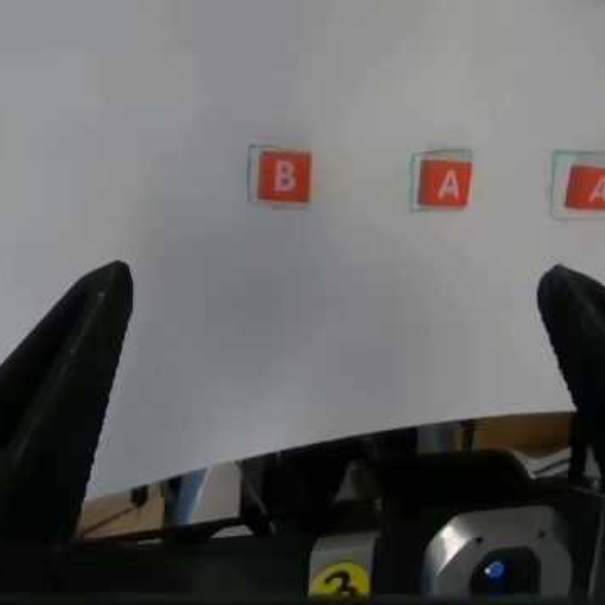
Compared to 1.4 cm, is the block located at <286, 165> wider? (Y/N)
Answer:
Y
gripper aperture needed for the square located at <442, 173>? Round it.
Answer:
3 cm
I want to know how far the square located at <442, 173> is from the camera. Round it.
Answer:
35 cm
